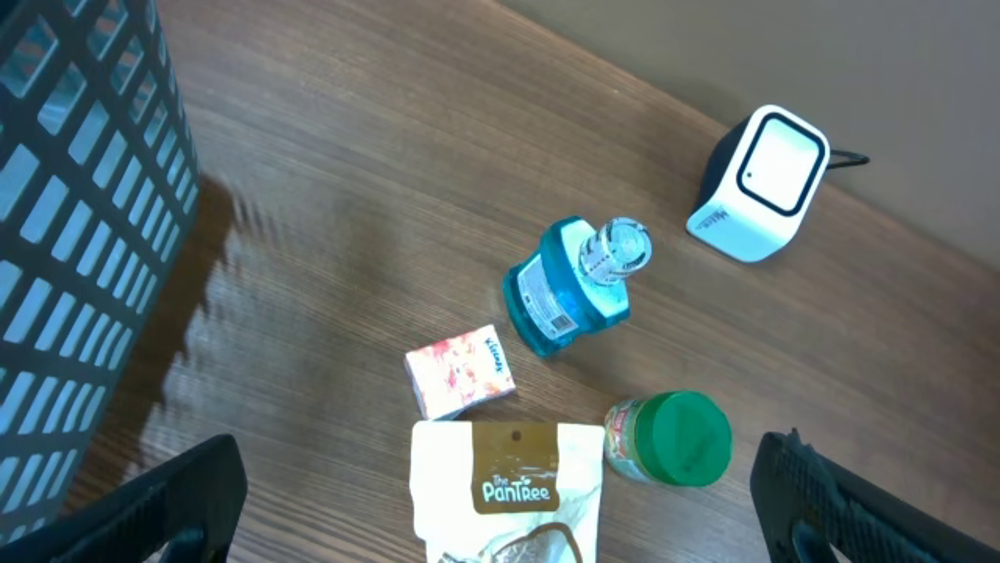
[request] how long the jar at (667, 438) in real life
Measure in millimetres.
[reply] Approx. 91mm.
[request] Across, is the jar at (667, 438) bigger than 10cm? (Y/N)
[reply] N.
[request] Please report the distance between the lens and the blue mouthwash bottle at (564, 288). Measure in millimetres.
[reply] Approx. 322mm.
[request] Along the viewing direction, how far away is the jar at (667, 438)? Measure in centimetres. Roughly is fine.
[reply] Approx. 35cm.
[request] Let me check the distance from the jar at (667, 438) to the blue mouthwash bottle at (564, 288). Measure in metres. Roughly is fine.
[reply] Approx. 0.13m.
